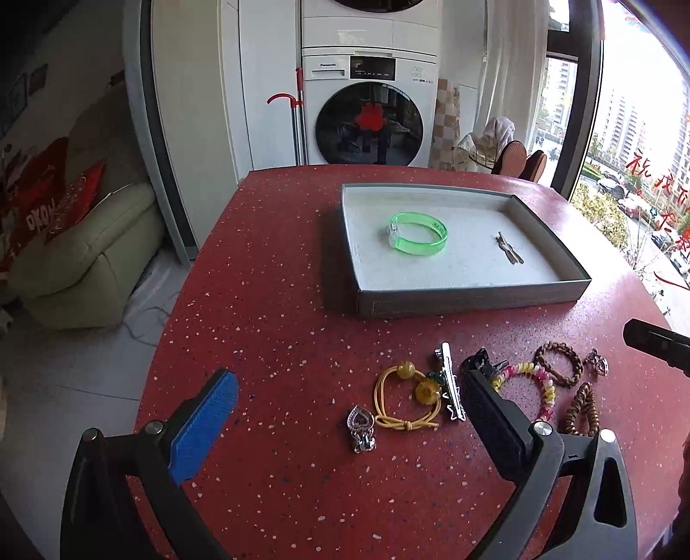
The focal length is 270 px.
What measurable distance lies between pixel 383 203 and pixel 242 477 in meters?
0.366

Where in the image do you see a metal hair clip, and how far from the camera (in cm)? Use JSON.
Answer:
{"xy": [509, 249], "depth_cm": 30.0}

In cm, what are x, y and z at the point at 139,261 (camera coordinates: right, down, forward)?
(-83.5, -13.3, 81.8)

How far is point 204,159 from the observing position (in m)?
0.782

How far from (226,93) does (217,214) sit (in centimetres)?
49.1

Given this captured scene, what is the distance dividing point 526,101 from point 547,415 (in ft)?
4.116

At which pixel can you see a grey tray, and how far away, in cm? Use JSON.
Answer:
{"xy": [469, 297], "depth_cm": 21.8}

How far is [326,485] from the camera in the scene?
0.455 feet

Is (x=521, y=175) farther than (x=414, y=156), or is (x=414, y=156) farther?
(x=414, y=156)

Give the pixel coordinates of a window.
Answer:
(638, 150)

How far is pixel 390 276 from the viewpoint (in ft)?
0.877

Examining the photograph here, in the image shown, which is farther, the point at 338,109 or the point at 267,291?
the point at 338,109

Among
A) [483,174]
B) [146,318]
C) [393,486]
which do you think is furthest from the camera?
[146,318]

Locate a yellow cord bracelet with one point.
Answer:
(405, 398)

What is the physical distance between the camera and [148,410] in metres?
0.162

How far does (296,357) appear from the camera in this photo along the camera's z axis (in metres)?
0.207

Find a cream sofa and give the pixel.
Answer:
(86,258)

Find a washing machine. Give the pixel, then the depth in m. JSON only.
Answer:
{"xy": [367, 107], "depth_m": 0.956}

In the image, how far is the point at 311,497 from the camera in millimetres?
132

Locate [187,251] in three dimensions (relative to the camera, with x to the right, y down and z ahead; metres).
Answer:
(-0.747, -0.199, 1.067)

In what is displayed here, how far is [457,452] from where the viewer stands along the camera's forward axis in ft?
0.493

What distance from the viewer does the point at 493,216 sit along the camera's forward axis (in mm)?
366

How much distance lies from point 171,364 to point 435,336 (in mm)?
239
